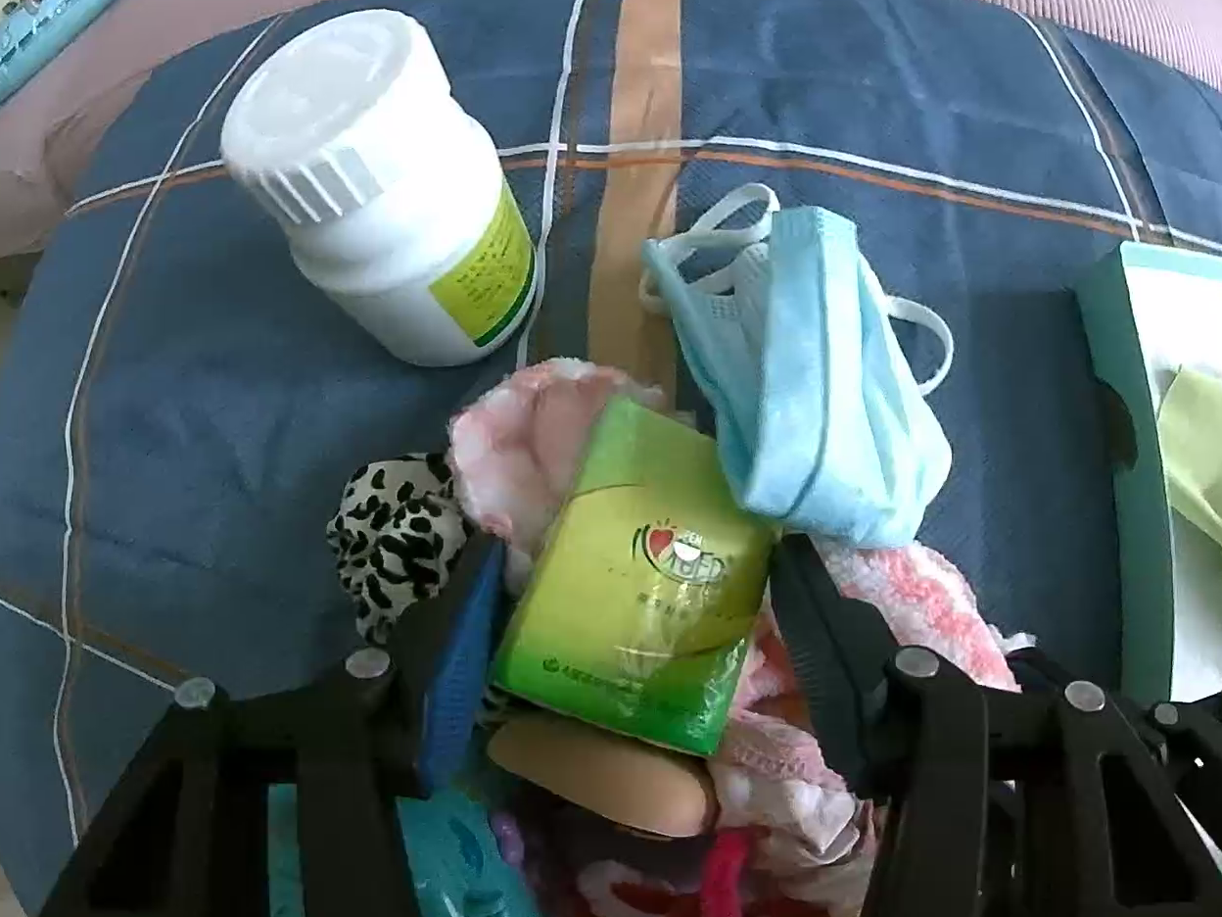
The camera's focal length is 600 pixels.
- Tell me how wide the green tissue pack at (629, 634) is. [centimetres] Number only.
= 4.1
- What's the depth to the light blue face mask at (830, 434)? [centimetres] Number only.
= 10.1
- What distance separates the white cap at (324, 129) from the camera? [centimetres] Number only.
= 9.2
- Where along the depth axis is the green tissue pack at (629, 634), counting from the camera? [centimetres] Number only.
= 10.0
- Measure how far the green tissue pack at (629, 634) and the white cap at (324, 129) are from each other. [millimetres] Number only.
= 107
